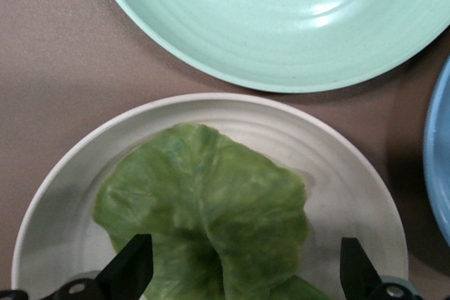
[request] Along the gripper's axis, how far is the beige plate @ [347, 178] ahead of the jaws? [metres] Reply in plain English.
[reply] The beige plate @ [347, 178]: 0.007 m.
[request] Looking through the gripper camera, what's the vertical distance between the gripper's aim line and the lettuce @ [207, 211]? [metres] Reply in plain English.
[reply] Looks like 0.022 m up.
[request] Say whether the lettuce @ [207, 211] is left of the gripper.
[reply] Yep
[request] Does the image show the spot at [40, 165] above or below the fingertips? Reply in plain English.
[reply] The spot at [40, 165] appears above the fingertips in the image.
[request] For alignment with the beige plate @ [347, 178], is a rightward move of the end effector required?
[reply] Yep
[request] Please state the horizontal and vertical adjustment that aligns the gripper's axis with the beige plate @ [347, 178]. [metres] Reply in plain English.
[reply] It's 0.052 m right and 0.038 m up in the gripper's frame.
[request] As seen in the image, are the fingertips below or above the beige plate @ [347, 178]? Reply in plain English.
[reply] In the image, the fingertips are below the beige plate @ [347, 178].
